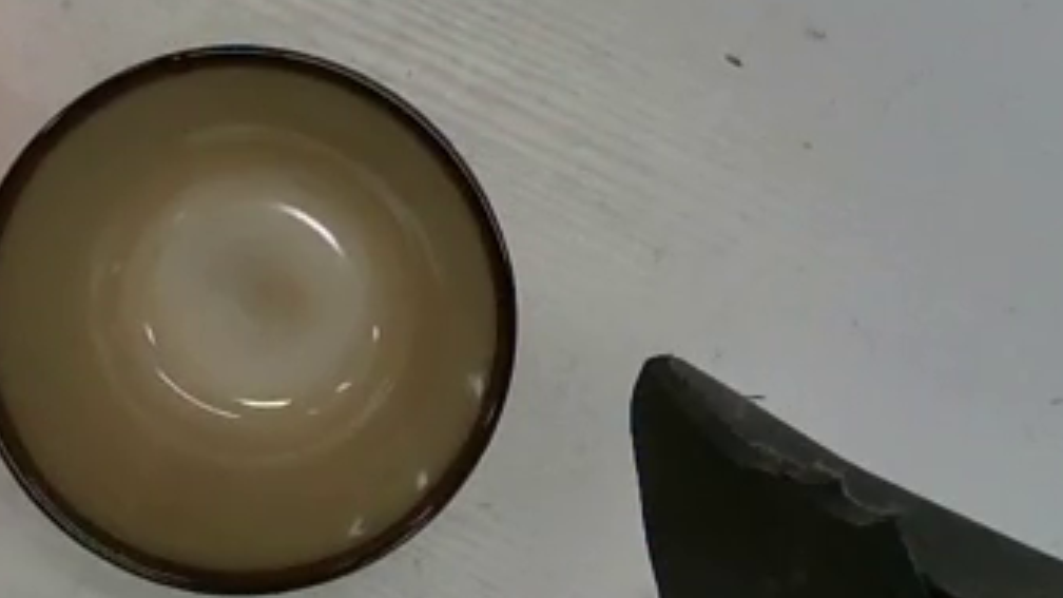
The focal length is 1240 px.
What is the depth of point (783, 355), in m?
0.313
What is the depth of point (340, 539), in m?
0.261
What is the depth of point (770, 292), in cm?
31.1
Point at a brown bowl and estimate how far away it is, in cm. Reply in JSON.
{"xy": [242, 314], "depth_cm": 30.2}
